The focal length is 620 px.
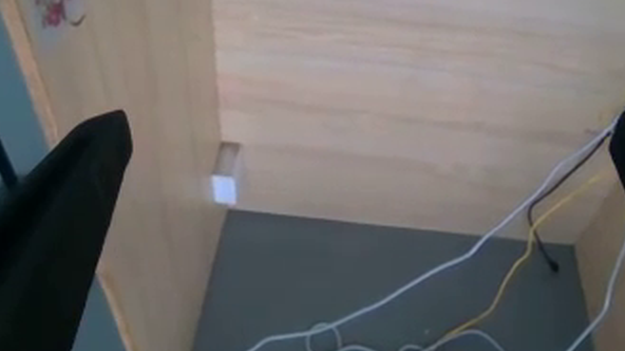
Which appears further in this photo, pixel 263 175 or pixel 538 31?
pixel 263 175

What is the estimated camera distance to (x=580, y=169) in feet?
3.889

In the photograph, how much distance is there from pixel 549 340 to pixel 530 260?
172 millimetres

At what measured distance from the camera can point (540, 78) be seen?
103.9 cm

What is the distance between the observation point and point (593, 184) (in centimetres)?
121.3

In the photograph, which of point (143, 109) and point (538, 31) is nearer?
point (143, 109)

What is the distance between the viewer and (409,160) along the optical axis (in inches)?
48.11

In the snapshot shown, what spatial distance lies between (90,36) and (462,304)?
3.131ft

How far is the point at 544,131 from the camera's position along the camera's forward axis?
1129mm

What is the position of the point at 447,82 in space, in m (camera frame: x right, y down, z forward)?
(0.229, -0.156, 1.066)

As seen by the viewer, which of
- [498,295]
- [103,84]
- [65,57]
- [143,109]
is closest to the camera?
[65,57]

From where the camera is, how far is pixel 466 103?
3.595 ft

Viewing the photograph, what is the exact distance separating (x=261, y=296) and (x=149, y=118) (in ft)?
2.027

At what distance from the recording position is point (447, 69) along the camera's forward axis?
3.426 feet

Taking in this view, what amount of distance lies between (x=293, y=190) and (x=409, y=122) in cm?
30.6

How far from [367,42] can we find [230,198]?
1.311 ft

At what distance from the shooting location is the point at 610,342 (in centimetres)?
117.7

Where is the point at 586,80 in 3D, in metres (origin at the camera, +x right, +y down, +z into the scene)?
(0.451, -0.156, 1.032)

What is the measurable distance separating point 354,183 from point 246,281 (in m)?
0.293

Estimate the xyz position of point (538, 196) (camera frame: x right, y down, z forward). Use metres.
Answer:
(0.449, 0.042, 1.254)

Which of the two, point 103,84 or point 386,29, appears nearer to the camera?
point 103,84

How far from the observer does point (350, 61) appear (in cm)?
105.2

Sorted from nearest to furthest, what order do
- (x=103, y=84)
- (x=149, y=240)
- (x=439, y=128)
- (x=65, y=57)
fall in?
(x=65, y=57), (x=103, y=84), (x=149, y=240), (x=439, y=128)
